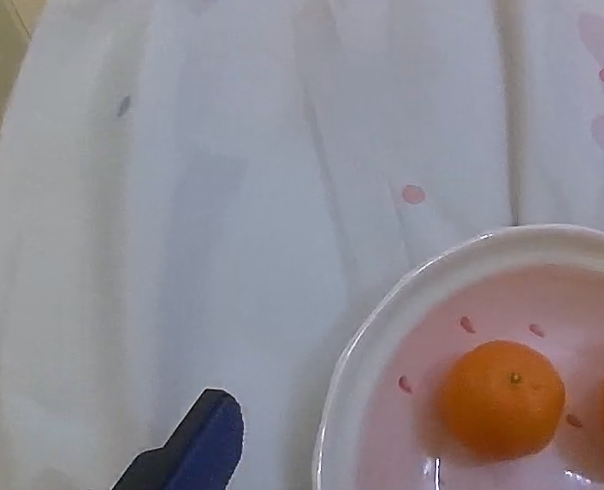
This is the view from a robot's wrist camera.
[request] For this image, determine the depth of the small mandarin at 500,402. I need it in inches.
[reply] About 6.5 in
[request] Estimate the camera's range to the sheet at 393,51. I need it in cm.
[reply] About 26.5 cm
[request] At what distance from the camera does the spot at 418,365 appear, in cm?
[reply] About 19.3 cm
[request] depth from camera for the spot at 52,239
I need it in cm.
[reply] About 21.9 cm
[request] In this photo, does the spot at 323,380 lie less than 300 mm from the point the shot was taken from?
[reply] Yes
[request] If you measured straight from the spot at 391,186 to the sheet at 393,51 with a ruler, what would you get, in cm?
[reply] About 8.3 cm
